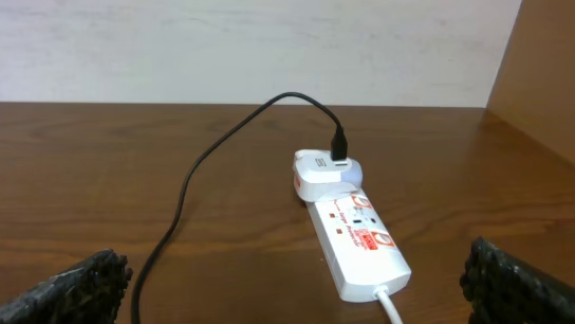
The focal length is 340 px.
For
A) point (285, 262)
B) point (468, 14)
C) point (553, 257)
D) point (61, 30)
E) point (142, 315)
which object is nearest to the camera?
point (142, 315)

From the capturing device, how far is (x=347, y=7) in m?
0.554

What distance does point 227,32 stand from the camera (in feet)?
1.782

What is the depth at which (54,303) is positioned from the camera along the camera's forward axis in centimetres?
6.9

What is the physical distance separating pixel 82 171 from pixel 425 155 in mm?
469

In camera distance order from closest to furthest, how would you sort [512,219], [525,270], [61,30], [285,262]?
[525,270], [285,262], [512,219], [61,30]

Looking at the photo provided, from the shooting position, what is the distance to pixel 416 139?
1.839ft

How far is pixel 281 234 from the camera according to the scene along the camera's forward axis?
35.0cm

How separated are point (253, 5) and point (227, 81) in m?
0.129

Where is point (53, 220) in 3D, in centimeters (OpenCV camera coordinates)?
(-23.4, 5.9, 33.9)

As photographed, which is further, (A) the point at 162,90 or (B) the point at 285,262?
(A) the point at 162,90

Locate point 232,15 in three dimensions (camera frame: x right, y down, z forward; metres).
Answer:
(-0.087, -0.230, 0.531)

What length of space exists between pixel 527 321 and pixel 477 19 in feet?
2.187

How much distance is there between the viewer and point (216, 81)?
58.2 centimetres

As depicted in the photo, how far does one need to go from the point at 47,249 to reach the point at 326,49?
481 millimetres

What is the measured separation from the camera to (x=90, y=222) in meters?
0.340

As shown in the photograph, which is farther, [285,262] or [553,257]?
[553,257]

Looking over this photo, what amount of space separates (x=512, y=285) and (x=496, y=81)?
2.375 ft

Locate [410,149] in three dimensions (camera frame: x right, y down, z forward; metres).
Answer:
(0.188, -0.019, 0.526)

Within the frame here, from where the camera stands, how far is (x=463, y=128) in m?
0.611

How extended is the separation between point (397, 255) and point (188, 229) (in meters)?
0.202

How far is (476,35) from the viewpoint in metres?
0.616
